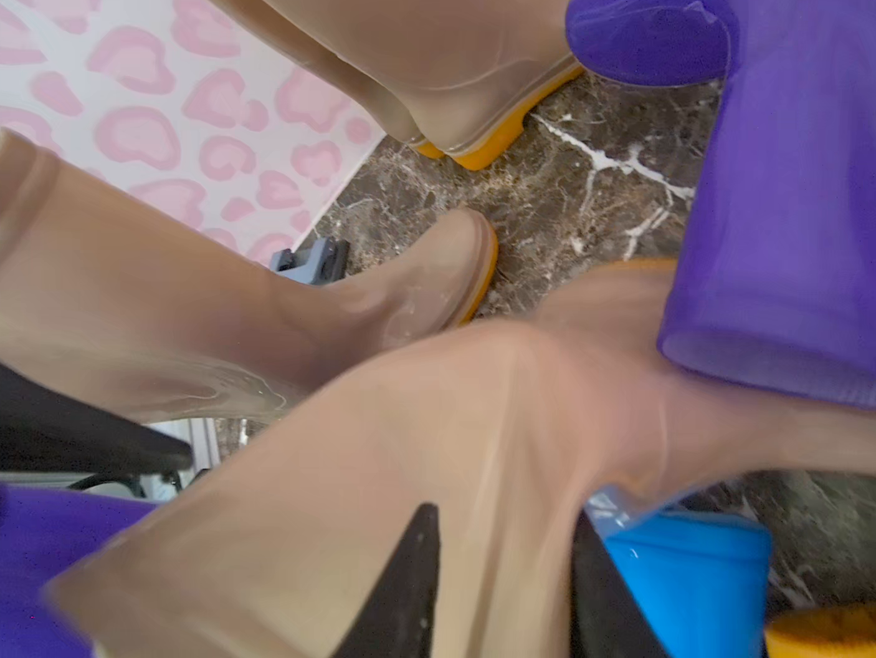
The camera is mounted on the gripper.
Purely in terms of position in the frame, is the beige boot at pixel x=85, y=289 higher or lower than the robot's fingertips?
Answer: The beige boot at pixel x=85, y=289 is higher in the frame.
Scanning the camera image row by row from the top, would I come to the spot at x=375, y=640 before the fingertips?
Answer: No.
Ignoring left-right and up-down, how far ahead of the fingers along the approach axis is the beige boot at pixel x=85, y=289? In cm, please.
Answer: About 10.9 cm, forward only.
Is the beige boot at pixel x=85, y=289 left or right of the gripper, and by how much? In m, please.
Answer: About 0.191 m left, I think.
